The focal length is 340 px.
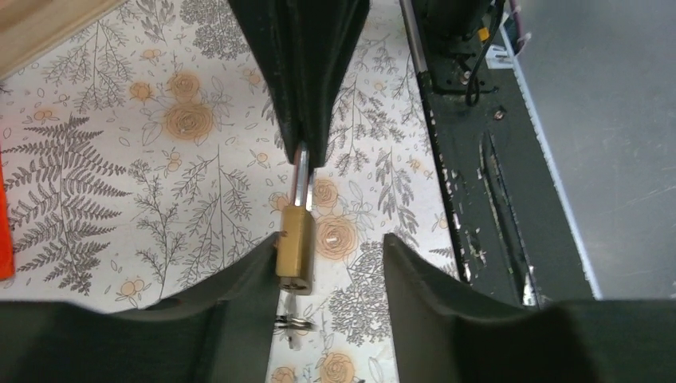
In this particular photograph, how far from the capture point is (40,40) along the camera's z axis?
1.018 feet

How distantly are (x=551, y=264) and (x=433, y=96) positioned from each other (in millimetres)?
203

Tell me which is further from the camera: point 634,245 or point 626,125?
point 626,125

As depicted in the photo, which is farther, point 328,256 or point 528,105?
point 528,105

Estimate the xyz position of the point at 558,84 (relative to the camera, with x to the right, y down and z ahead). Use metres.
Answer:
(0.262, -0.133, 0.406)

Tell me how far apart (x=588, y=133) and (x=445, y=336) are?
425 millimetres

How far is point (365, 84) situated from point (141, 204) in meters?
0.243

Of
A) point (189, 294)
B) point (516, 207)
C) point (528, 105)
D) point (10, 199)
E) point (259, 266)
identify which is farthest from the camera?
point (528, 105)

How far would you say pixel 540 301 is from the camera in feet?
0.982

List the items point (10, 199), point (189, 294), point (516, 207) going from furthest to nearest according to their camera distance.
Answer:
point (516, 207) > point (10, 199) > point (189, 294)

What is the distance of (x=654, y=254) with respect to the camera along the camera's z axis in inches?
13.29

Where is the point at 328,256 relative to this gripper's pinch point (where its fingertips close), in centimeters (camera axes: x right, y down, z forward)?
(-0.7, 3.3, 14.2)

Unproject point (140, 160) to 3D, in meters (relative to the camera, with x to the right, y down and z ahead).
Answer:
(-0.173, -0.030, 0.296)

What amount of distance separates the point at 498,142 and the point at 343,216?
187 millimetres

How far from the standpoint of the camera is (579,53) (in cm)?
43.3

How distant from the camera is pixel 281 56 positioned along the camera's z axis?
114 millimetres

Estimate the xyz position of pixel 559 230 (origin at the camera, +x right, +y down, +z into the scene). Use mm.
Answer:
(213, 35, 330)

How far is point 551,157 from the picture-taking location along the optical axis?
1.190 feet

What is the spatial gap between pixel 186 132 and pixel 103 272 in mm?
134

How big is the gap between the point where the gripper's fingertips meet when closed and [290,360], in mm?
155

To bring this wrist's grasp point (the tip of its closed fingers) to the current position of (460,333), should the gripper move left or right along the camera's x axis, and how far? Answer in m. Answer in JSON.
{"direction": "right", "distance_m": 0.022}

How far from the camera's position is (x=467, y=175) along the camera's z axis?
1.118 feet

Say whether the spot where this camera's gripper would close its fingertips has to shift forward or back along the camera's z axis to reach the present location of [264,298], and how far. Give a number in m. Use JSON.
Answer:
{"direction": "back", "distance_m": 0.044}

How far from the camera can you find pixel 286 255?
4.47 inches

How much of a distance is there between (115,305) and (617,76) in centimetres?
59.3

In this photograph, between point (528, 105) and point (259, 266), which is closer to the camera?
point (259, 266)

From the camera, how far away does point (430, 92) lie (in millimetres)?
372
